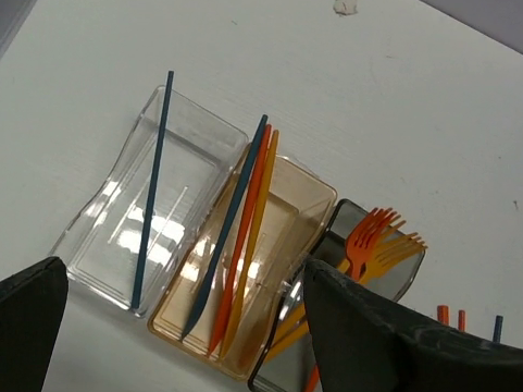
how much left or right till im lined up with the orange stick at <248, 208>
A: 4.3 centimetres to the right B: 4.3 centimetres to the left
A
Depth reading at the orange stick at <248, 208>?
A: 47.1 centimetres B: 15.9 centimetres C: 22.8 centimetres D: 32.8 centimetres
D
Relative to the gripper, how far over to the left or right is the dark blue stick at <142, 266>?
A: 4.2 centimetres to the right B: 4.2 centimetres to the left
B
After going 6 centimetres forward, am I still short of the dark blue stick at <142, 266>?
A: Yes B: No
A
